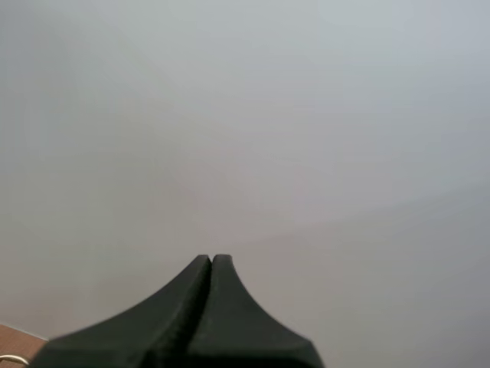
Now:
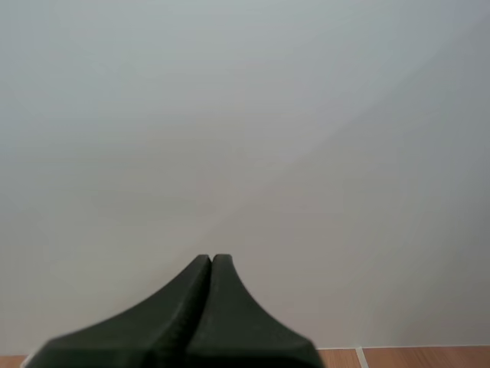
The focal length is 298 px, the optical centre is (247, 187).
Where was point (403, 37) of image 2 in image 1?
[468, 152]
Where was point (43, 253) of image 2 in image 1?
[16, 206]
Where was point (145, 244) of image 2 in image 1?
[126, 241]
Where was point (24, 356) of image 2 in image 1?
out of view
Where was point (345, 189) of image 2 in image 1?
[351, 271]
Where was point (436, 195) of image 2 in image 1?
[435, 312]
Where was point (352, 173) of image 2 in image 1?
[364, 258]
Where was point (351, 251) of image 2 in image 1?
[330, 332]
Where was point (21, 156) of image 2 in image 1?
[43, 102]
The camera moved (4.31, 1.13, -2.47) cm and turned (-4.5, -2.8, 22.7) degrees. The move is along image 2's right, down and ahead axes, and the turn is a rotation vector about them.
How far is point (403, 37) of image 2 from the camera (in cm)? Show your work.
In image 1: (468, 152)
Lens distortion: small
With the camera's turn undone = (468, 152) rotated by (4.5, 2.8, -22.7) degrees = (459, 36)
Shift in x = 459 - 403 = 56 px
Pixels from centre = 459 - 247 = 212 px
Depth = (focal length * move right - pixels from centre * move ahead) / shift = (298 * 4.31 - 212 * (-2.47)) / 56 = (1284.38 - (-523.64)) / 56 = 1808.02 / 56 = 32.3 cm
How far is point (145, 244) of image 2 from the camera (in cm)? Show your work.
In image 1: (126, 241)
Lens distortion: small
With the camera's turn undone = (126, 241) rotated by (4.5, 2.8, -22.7) degrees = (169, 255)
Shift in x = 169 - 145 = 24 px
Pixels from centre = 169 - 247 = -78 px
Depth = (focal length * move right - pixels from centre * move ahead) / shift = (298 * 4.31 - (-78) * (-2.47)) / 24 = (1284.38 - 192.66) / 24 = 1091.72 / 24 = 45.5 cm
